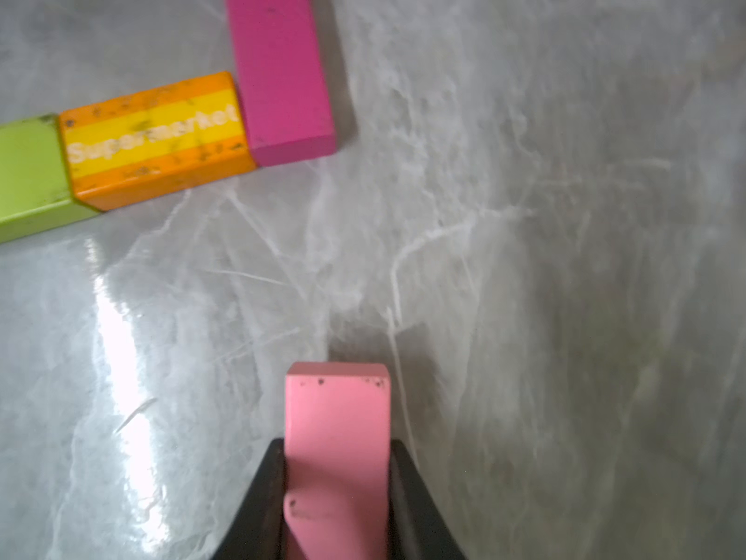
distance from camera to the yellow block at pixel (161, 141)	4.1 in.
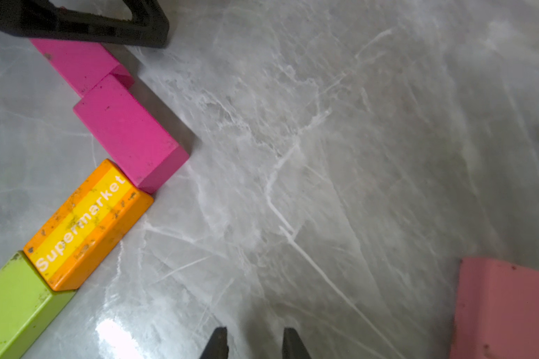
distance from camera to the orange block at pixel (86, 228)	4.4 in.
